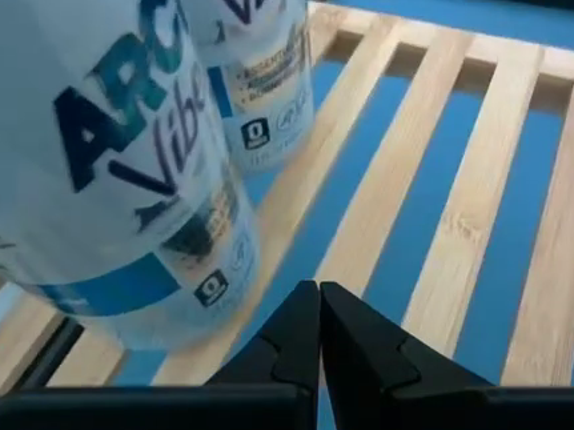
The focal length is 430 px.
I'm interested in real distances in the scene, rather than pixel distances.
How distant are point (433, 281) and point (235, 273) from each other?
2.31 inches

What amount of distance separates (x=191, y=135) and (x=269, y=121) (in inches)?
2.01

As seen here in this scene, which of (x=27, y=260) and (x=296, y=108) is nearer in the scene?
(x=27, y=260)

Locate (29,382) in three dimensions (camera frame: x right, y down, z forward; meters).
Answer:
(-0.077, 0.050, 0.124)

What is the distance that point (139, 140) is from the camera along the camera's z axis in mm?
71

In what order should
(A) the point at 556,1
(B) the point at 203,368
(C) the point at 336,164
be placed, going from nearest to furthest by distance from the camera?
(B) the point at 203,368
(C) the point at 336,164
(A) the point at 556,1

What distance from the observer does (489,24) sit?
45.4 centimetres

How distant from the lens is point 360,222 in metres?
0.14

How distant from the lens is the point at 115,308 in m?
0.09

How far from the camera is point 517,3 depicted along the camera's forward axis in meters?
0.47

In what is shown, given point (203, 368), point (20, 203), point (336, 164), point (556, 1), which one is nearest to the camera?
point (20, 203)

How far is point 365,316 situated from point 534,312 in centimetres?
6.6

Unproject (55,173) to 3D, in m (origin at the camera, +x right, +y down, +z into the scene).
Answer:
(-0.035, -0.006, 0.065)

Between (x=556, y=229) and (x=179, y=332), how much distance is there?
116 mm

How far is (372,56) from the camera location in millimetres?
176

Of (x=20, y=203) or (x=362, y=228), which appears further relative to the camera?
(x=362, y=228)

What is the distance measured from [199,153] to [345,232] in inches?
2.52

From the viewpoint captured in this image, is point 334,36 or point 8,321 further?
point 334,36

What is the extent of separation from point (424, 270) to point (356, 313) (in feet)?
0.17

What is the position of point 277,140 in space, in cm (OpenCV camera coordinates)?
(-0.3, -2.4, 13.8)

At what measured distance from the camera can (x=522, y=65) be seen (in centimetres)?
16.9

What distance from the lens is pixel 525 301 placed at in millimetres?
122

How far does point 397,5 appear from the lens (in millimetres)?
481
